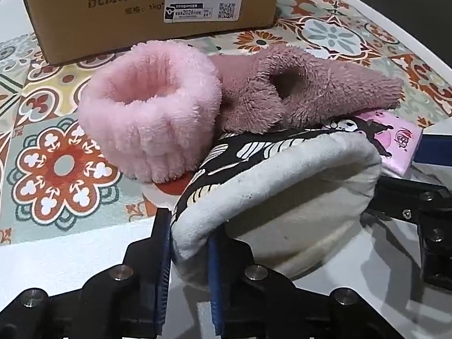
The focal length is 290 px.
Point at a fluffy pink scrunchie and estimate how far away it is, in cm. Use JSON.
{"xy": [149, 107], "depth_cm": 12.8}
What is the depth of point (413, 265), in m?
0.12
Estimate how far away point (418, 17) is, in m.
0.31
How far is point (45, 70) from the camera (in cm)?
24.9
